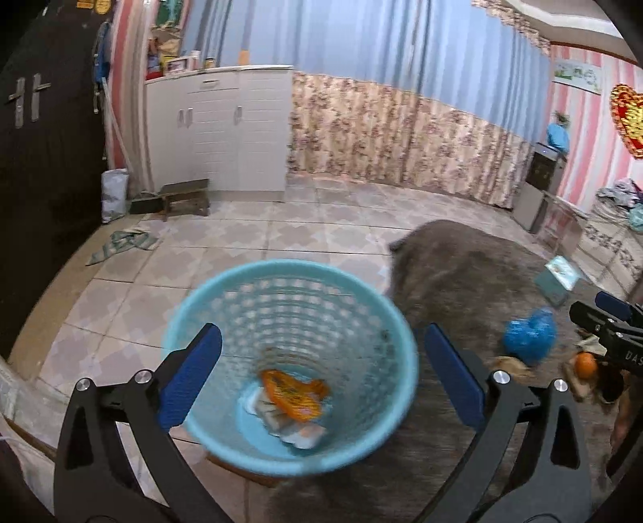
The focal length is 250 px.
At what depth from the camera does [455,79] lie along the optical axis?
1.661m

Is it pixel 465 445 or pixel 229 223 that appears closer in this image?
pixel 465 445

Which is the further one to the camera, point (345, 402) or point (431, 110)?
point (431, 110)

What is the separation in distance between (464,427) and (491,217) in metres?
2.649

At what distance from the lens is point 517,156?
2.034 metres

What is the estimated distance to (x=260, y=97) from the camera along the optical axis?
1.237 metres

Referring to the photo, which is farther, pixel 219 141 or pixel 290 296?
pixel 219 141

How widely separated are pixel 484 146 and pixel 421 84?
99.5cm

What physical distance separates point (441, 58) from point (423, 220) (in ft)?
5.241

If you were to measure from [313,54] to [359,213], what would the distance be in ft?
4.604

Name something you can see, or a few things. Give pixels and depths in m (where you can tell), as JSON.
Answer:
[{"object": "light blue mesh basket", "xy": [225, 297]}, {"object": "tiled floor", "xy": [240, 241], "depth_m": 1.244}, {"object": "grey rug", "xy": [462, 272], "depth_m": 0.340}, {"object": "orange wrapper", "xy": [295, 392], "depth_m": 0.367}]

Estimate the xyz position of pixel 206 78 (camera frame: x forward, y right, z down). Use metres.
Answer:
(1.095, -0.691, -1.075)

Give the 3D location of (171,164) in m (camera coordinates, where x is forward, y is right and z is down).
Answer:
(1.382, -1.013, -0.622)

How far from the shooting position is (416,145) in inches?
81.97

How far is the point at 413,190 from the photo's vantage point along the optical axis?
7.644 feet

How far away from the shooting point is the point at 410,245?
0.507m

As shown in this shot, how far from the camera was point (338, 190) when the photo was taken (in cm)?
201.6

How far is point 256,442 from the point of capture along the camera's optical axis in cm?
29.8
